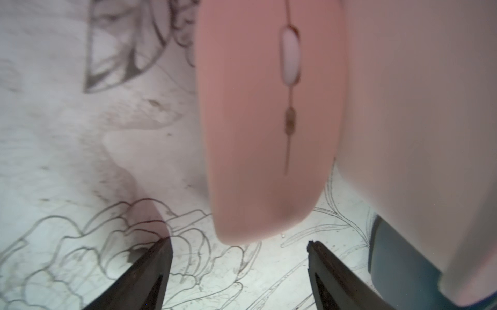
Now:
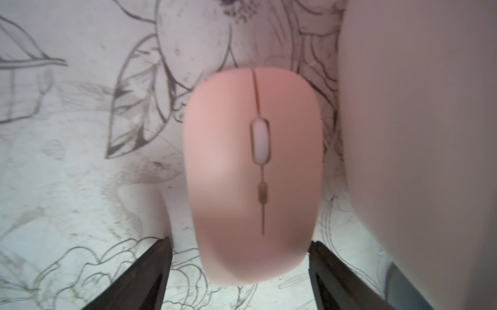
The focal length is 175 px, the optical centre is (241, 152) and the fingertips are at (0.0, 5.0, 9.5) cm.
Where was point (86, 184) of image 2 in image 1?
[59, 129]
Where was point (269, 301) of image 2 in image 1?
[271, 261]
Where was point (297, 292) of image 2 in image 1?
[297, 249]
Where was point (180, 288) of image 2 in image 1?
[181, 256]
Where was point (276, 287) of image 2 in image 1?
[279, 246]
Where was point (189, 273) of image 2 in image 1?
[191, 239]
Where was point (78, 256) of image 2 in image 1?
[52, 228]
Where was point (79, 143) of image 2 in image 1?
[44, 67]
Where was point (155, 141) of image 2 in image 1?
[151, 70]
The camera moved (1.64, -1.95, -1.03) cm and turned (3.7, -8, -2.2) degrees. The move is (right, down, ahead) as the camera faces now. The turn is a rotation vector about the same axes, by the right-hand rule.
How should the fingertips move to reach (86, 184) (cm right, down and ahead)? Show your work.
Match in image 1: (59, 129)
Lens distortion: small
Without the rotation = (59, 129) rotated by (-3.7, 8, 2.2) degrees = (105, 137)
Disparity in y = 137 - 184 = -47 px
Pixels from centre = 137 - 152 = -15 px
Depth = (focal length · move down - pixels from centre · move ahead) / disparity = (175 · (-1.95) - (-15) · (-1.03)) / (-47) = (-341.25 - 15.45) / (-47) = -356.7 / (-47) = 7.6 cm
Right of the camera = (x - centre x) · depth / focal length = (86 - 241) · 7.6 / 175 = -6.7 cm
Down from the camera = (y - centre y) · depth / focal length = (184 - 152) · 7.6 / 175 = 1.4 cm
From the fingertips = (right, down, depth) - fingertips = (-6.7, 1.4, 7.6) - (0.0, 5.0, 9.5) = (-6.7, -3.6, -1.9) cm
Is that point where the fingertips would close? no
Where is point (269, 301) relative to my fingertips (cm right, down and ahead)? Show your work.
Match in image 1: (271, 261)
Lens distortion: small
Without the rotation = (271, 261) rotated by (-3.7, 8, 2.2) degrees = (294, 283)
Disparity in x = 294 - 269 = 25 px
Pixels from centre = 294 - 241 = 53 px
Depth = (focal length · move right - pixels from centre · move ahead) / disparity = (175 · 1.64 - 53 · (-1.03)) / 25 = (287 - (-54.59)) / 25 = 341.59 / 25 = 13.7 cm
Right of the camera ≈ 2.3 cm
Down from the camera ≈ 11.0 cm
From the fingertips = (right, down, depth) - fingertips = (2.3, 11.0, 13.7) - (0.0, 5.0, 9.5) = (2.3, 6.0, 4.2) cm
Is that point where the fingertips would close? no
